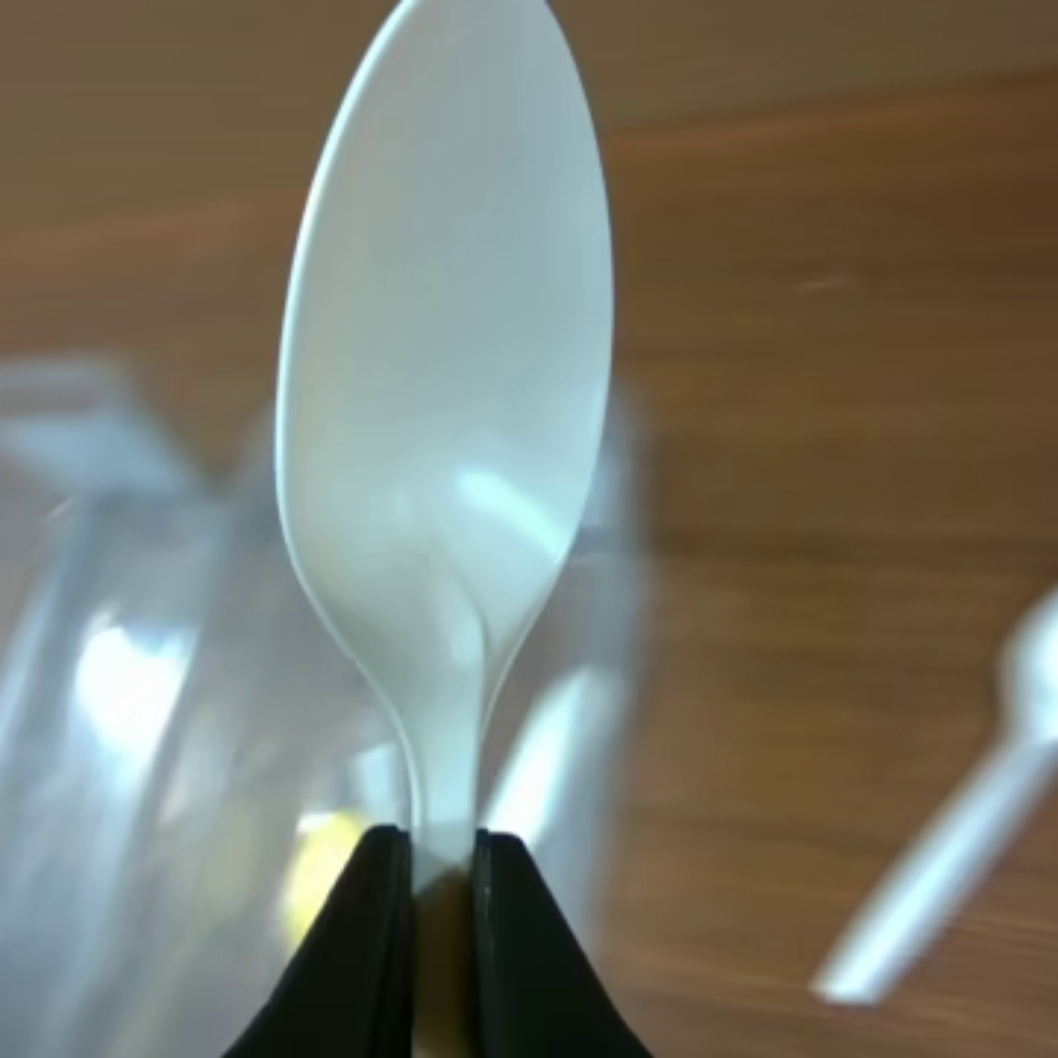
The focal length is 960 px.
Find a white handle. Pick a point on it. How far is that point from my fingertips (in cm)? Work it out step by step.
Where the fingertips would meet: at (438, 876), depth ≈ 9.5 cm
White handle: at (930, 883), depth ≈ 28.9 cm
Ahead = object depth - fingertip depth = 28.9 - 9.5 = 19.4 cm
Right of the fingertips ≈ 14.9 cm
Down from the fingertips ≈ 7.4 cm
Straight-line distance = sqrt(ahead^2 + right^2 + down^2) = sqrt(19.4^2 + 14.9^2 + 7.4^2) = 25.6 cm
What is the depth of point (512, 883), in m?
0.079
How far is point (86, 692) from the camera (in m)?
0.434
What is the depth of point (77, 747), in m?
0.421
